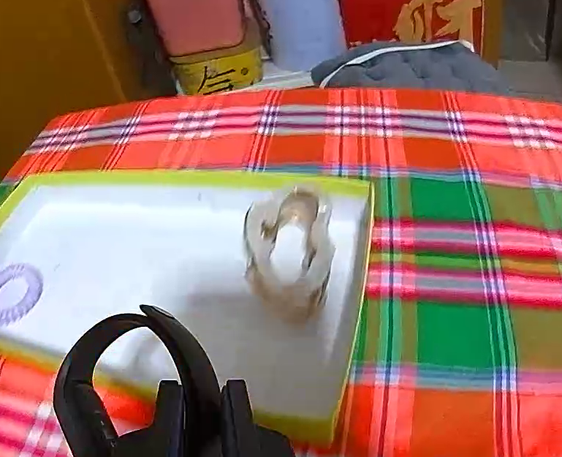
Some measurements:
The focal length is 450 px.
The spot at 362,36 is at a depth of 105 centimeters.
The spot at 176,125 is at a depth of 41 centimeters.
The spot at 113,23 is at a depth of 74 centimeters.
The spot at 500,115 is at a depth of 36 centimeters.
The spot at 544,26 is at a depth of 142 centimeters.
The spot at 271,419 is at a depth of 18 centimeters.
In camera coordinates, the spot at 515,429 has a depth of 19 centimeters.
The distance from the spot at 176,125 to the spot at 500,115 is 30 centimeters.
